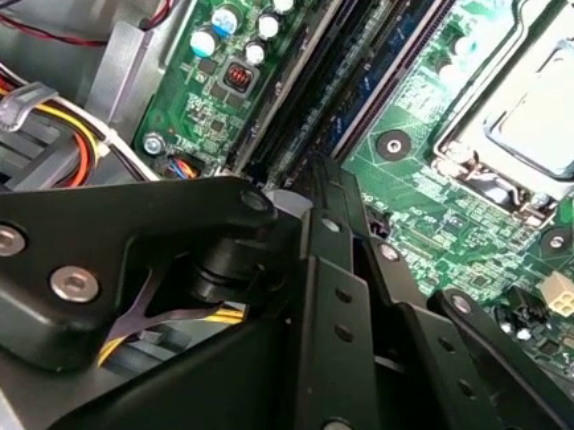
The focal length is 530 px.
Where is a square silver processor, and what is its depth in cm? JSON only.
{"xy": [572, 81], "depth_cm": 16.3}
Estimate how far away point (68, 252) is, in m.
0.08
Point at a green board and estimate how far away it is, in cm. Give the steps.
Position in the image: (192, 113)
Edges: (197, 3), (295, 51)
Apparent size = √((295 − 197)² + (51 − 3)²) = 109 px
True size ≈ 3.4 cm
Distance = focal length × true size / apparent size = 530 × 3.4 / 109 = 16.5 cm
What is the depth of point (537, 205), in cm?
18.9
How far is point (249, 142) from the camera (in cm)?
17.1
